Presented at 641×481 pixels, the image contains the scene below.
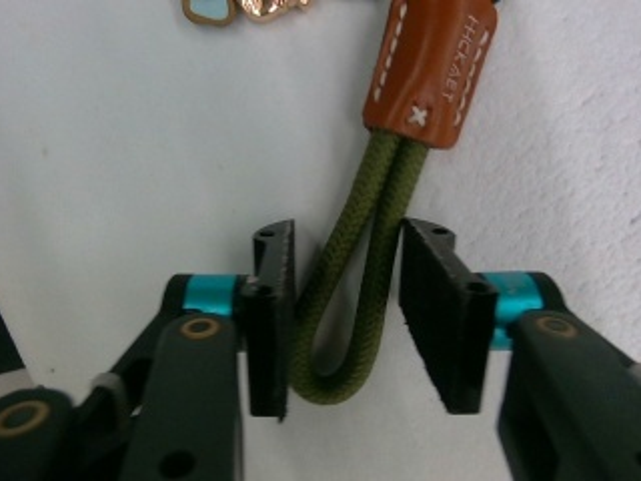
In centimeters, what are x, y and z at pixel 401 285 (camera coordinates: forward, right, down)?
(10.3, 1.9, 1.1)

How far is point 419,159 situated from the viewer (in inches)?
4.10

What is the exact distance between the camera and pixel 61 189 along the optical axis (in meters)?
0.11

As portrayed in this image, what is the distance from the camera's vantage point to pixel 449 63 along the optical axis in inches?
3.84

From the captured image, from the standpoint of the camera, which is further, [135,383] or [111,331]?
[111,331]

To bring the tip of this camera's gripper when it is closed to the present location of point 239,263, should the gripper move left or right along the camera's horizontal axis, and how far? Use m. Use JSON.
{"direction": "left", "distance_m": 0.026}

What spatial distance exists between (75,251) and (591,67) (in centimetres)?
13.8

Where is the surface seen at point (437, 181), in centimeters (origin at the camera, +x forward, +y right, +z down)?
(11.1, 3.0, -1.5)

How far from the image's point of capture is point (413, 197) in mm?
112

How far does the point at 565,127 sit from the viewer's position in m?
0.11

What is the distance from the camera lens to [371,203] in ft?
0.35

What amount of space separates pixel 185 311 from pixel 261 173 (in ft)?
0.15

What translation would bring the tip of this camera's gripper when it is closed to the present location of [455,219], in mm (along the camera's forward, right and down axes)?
(0, 30, -12)

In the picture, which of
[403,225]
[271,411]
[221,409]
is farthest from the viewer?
[403,225]

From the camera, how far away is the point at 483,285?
0.07 metres

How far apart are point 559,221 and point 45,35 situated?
0.450 feet

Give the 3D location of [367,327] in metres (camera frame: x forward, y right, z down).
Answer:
(0.105, 0.011, 0.021)

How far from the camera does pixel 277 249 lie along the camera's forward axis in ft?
0.27

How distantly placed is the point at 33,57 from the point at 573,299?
0.495 feet

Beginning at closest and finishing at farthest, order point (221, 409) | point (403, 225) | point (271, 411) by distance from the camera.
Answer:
1. point (221, 409)
2. point (271, 411)
3. point (403, 225)

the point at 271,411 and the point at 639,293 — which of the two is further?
the point at 639,293

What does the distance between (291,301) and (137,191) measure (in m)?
0.06

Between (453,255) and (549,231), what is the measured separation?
0.161 feet

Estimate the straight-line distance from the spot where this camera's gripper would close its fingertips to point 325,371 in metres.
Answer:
0.03

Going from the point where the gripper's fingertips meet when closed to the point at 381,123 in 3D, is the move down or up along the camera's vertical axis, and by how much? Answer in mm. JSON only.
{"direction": "up", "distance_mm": 33}

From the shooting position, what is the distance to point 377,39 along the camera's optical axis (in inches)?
4.22

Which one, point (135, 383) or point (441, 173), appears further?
point (441, 173)
